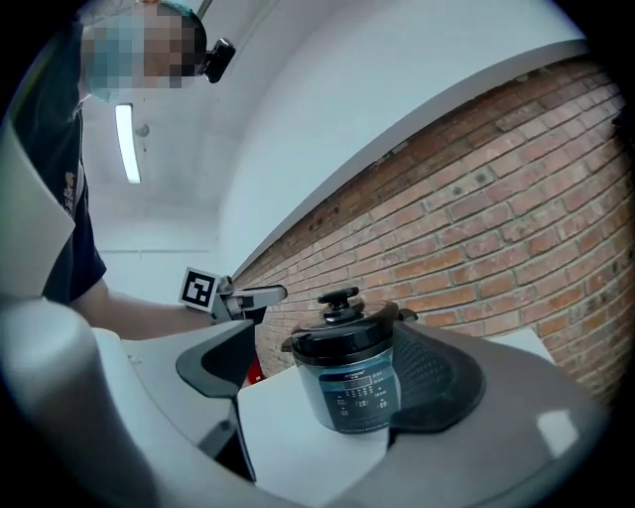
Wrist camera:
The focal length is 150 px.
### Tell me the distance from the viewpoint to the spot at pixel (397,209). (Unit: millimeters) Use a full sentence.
Measured from the camera, the spot at pixel (397,209) is 476 millimetres away.

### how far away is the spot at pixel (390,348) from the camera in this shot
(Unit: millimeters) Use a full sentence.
The z-distance from the camera to the spot at pixel (390,348) is 196 millimetres.

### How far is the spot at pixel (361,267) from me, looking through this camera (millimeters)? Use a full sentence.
From the lens, the spot at pixel (361,267) is about 587 millimetres away.

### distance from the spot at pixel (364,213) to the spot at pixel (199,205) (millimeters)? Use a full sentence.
A string stretched from the spot at pixel (364,213) to the spot at pixel (199,205) would measure 3472 millimetres.

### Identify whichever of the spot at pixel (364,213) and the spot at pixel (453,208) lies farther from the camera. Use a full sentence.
Of the spot at pixel (364,213) and the spot at pixel (453,208), the camera is farther from the spot at pixel (364,213).

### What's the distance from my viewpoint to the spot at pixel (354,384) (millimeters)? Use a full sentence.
The camera is separated from the spot at pixel (354,384) by 172 millimetres.

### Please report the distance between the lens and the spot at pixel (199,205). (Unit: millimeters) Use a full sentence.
Along the camera's viewing axis, the spot at pixel (199,205) is 2606 millimetres out.

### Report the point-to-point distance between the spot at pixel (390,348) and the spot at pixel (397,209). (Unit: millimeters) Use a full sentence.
The direct distance between the spot at pixel (390,348) and the spot at pixel (397,209) works out to 438 millimetres.

